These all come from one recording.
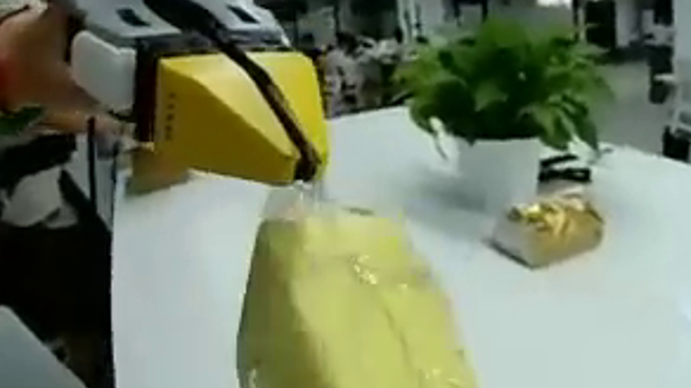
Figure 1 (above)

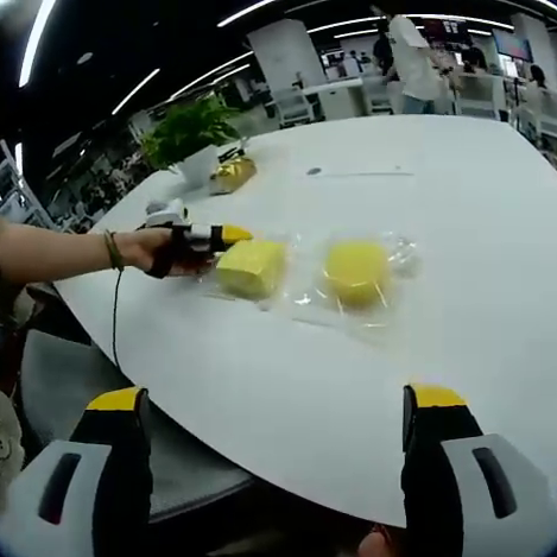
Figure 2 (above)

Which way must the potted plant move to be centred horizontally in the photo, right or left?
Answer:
right
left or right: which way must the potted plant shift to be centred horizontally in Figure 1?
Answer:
left
